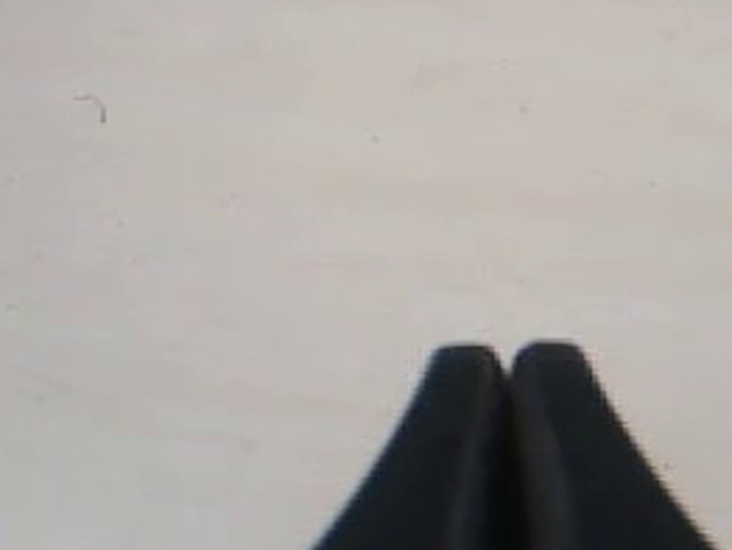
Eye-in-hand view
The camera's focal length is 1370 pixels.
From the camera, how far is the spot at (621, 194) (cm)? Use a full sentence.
The distance from the camera to the spot at (621, 194) is 41.3 cm.
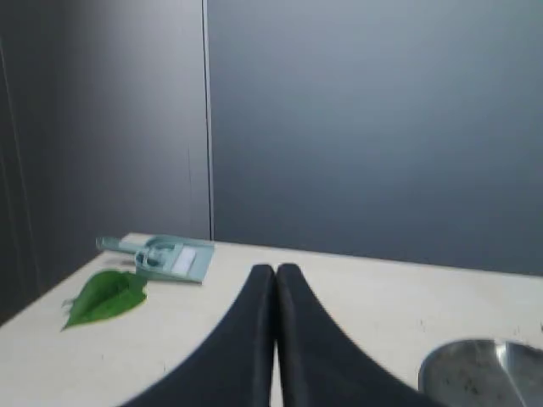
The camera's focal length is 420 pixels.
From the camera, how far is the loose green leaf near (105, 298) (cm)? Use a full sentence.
The distance from the camera to the loose green leaf near (105, 298) is 54.6 cm.
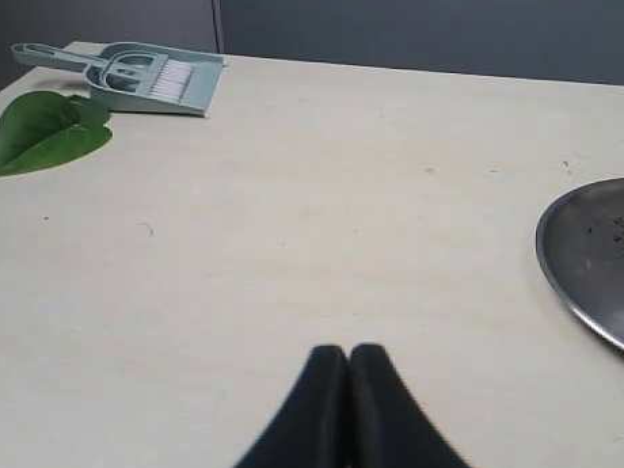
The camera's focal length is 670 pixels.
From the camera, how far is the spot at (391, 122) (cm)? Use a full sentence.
The distance from the camera to the spot at (391, 122) is 57.7 cm.
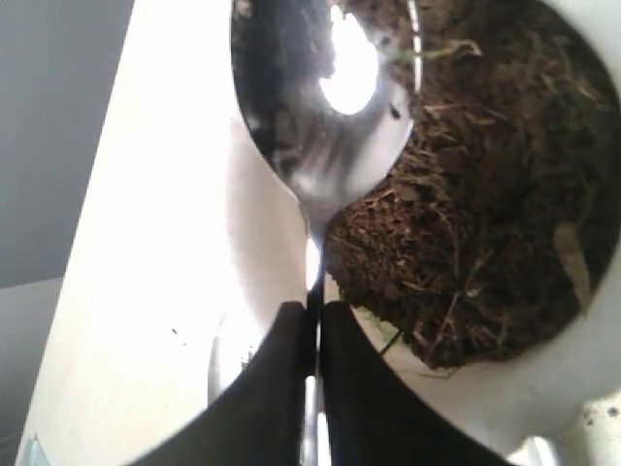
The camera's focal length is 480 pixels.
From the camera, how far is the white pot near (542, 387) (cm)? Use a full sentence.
The distance from the camera to the white pot near (542, 387) is 16.4 cm.
